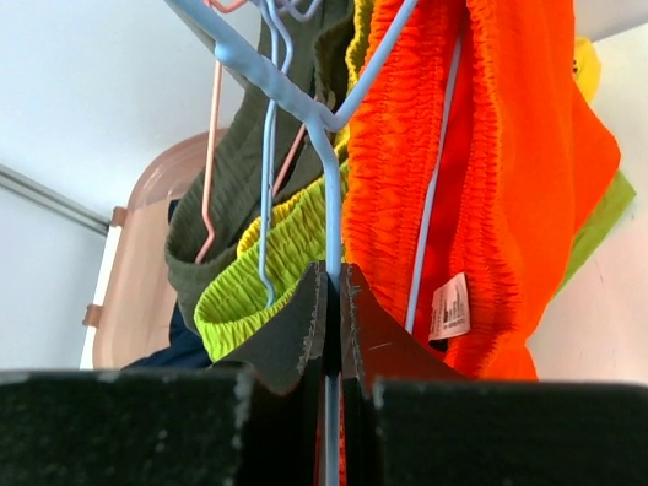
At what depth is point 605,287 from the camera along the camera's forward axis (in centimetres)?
52.5

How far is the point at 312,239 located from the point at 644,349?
398 mm

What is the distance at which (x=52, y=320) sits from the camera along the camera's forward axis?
900 mm

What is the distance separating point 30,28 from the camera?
22.57 inches

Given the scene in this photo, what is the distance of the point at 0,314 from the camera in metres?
0.826

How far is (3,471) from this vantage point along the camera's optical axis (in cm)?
3.3

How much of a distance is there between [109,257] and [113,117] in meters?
0.367

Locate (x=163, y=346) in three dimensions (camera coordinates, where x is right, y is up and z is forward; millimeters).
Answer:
(-267, -171, 817)

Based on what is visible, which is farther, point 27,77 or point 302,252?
point 27,77

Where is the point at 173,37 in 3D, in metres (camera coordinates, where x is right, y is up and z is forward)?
(-0.179, 0.248, 0.581)

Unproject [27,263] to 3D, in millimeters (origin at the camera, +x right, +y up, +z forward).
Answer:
(-538, -35, 887)

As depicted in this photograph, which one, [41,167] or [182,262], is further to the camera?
[41,167]

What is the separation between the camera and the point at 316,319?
0.099 metres

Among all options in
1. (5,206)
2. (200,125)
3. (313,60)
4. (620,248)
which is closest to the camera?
(313,60)

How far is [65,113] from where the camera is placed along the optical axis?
2.248 feet

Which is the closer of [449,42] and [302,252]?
[449,42]

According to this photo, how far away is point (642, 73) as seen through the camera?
2.038 ft

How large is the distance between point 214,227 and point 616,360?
429 mm

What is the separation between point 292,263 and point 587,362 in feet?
1.255

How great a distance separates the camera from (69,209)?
89.6 cm

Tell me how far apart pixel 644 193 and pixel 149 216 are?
0.741m

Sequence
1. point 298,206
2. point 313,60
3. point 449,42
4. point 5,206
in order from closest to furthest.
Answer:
point 449,42
point 298,206
point 313,60
point 5,206

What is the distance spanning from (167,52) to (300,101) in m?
0.556
